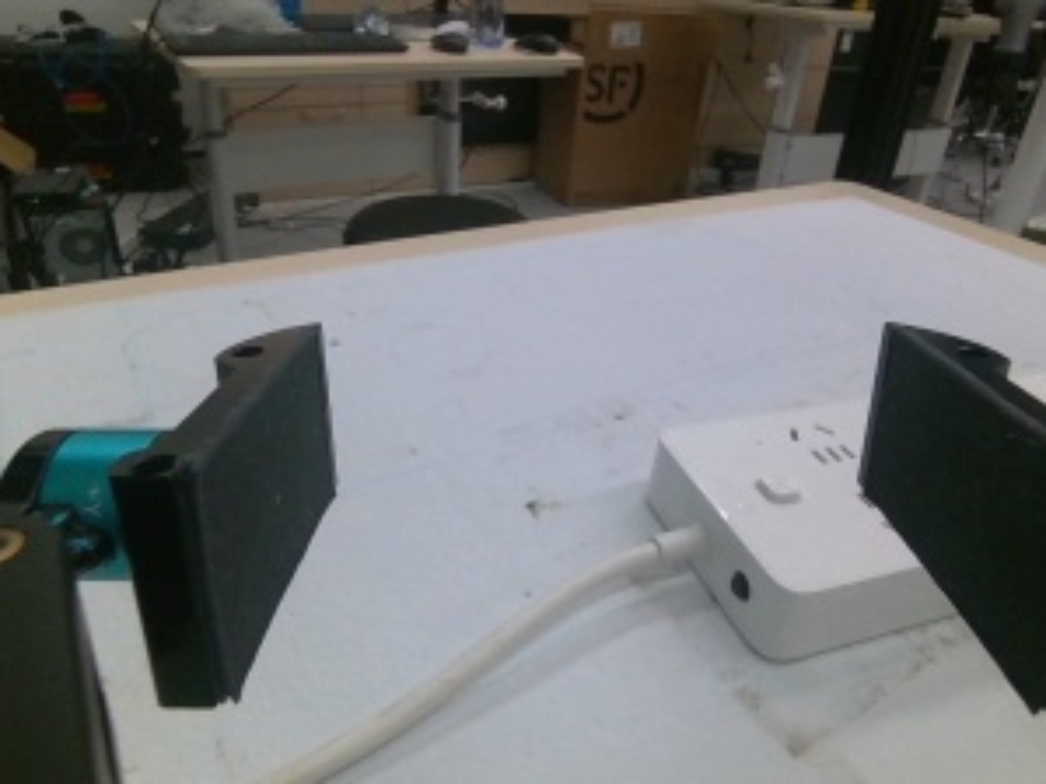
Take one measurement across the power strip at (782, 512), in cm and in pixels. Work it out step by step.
True size: about 8.8 cm
Endpoints: (745, 420), (836, 647)
Apparent size = sqrt((836 - 745)^2 + (647 - 420)^2) = 245 px
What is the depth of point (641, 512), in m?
0.290
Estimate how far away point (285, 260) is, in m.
0.475
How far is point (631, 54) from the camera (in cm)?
258.4
